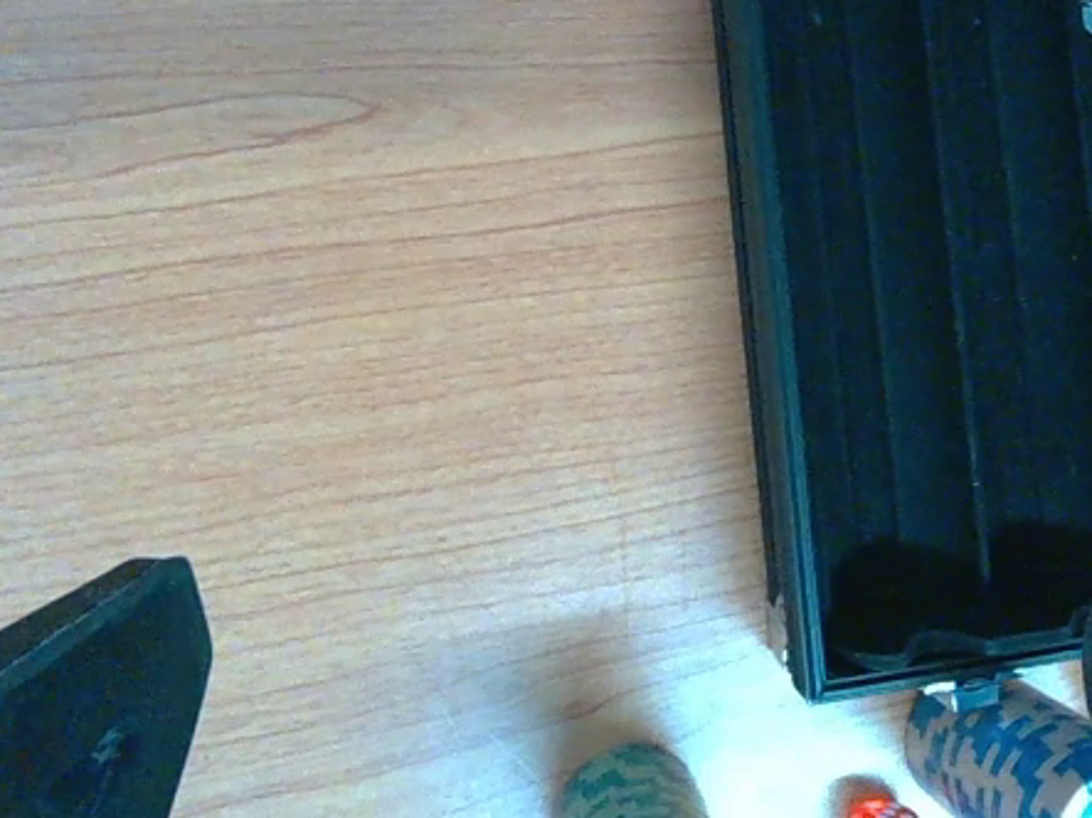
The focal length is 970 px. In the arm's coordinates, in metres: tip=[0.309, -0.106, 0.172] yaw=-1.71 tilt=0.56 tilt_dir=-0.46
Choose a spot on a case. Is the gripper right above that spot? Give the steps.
Case: pixel (1088, 304)
Going straight down, the gripper lands at: (525, 461)
Error right in the image ≈ 0.151 m
Error up in the image ≈ 0.042 m
Image right, in the arm's axes = (cos(yaw), sin(yaw)) = (cos(-1.71), sin(-1.71)) = (-0.139, -0.990)
Image up, in the arm's axes = (-sin(yaw), cos(yaw)) = (0.990, -0.139)
Move = error right × image right + error up × image up = 0.151 × (-0.139, -0.990) + 0.042 × (0.990, -0.139) = (0.021, -0.155) m
Target = tip + move = (0.309, -0.106) + (0.021, -0.155) = (0.330, -0.261) m
Distance to move = √(0.021² + (-0.155)²) = 0.156 m
Lined up (within 0.02 m)? 0.156 ≥ 0.02, so no
